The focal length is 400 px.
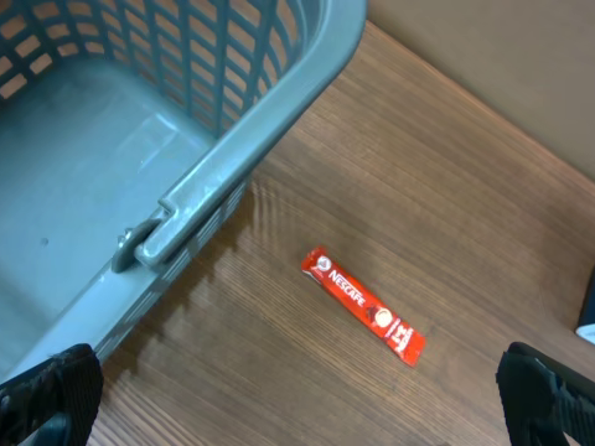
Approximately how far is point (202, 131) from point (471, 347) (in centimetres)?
37.1

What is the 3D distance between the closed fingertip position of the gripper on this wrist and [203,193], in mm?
67

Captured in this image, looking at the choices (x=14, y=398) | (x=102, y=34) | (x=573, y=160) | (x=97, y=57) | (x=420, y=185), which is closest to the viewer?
(x=14, y=398)

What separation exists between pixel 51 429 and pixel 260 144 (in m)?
0.100

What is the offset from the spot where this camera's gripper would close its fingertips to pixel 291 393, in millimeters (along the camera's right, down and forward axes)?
(-6, 135, 301)

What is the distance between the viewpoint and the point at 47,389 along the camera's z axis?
0.252 ft

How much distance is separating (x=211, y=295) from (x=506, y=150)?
1.319 feet

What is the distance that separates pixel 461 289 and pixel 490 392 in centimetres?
11.1

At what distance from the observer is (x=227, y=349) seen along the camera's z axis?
1.308ft

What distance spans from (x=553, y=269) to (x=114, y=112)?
52.7cm

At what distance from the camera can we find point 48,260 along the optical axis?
37.8cm

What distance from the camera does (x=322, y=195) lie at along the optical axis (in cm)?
45.6

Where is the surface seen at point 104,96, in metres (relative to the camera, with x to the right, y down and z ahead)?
(-0.202, -0.133, 0.422)

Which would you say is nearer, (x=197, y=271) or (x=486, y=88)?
(x=197, y=271)

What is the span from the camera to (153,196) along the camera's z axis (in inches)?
16.03

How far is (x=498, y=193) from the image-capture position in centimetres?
48.8

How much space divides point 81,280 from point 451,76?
1.630 feet

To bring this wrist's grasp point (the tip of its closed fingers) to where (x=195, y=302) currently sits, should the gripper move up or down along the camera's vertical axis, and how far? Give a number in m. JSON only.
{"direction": "down", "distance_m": 0.047}

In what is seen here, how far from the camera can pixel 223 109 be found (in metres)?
0.362

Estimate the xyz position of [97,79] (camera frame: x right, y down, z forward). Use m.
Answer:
(-0.211, -0.151, 0.424)

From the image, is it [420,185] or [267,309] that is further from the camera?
[420,185]

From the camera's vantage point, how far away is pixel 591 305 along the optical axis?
17.67 inches

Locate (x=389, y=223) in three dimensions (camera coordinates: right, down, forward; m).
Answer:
(0.105, 0.001, 0.459)

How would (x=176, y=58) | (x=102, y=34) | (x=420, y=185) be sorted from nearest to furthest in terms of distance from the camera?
(x=176, y=58) → (x=102, y=34) → (x=420, y=185)

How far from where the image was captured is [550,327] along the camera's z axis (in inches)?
17.82

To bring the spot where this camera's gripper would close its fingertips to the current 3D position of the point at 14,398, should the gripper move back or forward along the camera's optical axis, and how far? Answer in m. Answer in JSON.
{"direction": "back", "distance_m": 0.026}
